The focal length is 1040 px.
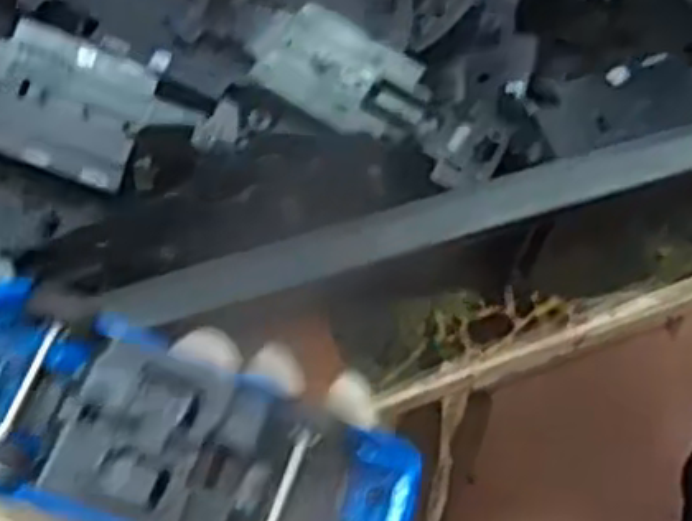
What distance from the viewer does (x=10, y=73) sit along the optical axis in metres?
0.357

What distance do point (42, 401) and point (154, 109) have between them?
12.5cm

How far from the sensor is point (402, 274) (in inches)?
17.20

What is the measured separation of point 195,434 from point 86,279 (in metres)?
0.092

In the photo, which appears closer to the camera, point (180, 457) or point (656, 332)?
point (180, 457)

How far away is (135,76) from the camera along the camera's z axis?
14.61 inches

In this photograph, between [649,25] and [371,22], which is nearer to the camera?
[371,22]

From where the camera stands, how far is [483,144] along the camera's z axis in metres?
0.380

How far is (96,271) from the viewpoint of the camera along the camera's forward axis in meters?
0.345

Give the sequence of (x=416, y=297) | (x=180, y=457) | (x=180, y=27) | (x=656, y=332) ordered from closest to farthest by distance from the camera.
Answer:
(x=180, y=457), (x=180, y=27), (x=416, y=297), (x=656, y=332)

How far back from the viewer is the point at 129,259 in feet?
1.136

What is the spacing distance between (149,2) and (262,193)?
0.318 ft

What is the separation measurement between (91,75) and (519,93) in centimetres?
17.1

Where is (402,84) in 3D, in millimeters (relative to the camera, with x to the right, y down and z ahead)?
(21, -66, 387)

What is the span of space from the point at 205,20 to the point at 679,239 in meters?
0.218

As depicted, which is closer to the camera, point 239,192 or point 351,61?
point 239,192

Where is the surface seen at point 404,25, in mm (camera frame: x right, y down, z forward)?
(23, -91, 402)

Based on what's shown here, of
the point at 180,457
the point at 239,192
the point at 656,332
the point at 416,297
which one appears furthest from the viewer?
the point at 656,332

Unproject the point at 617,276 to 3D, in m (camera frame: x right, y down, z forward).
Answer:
(0.111, 0.006, 0.430)

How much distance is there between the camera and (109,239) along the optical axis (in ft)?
1.134

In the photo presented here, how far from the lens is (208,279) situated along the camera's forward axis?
344 mm

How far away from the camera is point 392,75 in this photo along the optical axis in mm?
387

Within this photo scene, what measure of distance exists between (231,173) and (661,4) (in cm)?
21.7
